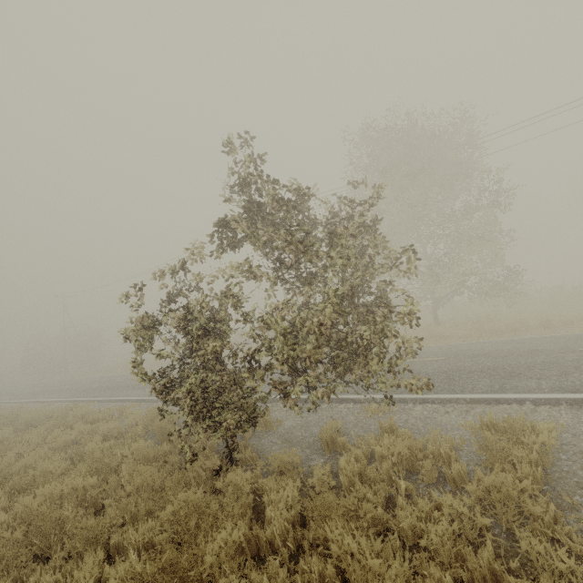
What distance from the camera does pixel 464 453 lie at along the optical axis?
4766 millimetres

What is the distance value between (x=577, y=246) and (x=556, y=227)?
4225mm

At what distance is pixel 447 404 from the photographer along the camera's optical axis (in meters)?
6.73

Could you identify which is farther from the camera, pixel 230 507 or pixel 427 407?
pixel 427 407

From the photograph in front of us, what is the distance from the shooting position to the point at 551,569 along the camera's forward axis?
2.67 metres

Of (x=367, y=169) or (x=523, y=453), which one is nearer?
(x=523, y=453)

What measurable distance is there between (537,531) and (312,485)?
263cm

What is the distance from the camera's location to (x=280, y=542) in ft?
11.5

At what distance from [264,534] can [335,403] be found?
15.9ft

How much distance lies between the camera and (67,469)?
22.8ft

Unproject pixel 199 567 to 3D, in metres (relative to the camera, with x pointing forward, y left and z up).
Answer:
(3.01, 0.95, -2.85)

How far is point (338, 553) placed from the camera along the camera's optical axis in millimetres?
2828

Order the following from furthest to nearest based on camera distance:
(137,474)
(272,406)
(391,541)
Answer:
1. (272,406)
2. (137,474)
3. (391,541)

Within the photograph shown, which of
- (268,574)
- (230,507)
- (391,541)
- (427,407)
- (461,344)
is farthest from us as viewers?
(461,344)

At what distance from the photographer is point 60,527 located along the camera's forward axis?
14.6 feet

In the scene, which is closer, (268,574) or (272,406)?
(268,574)

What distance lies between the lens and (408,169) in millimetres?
16594

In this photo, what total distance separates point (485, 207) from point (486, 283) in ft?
16.5

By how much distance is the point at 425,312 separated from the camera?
2695 cm

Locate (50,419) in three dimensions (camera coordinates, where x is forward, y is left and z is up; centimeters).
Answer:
(1191, 984, -523)
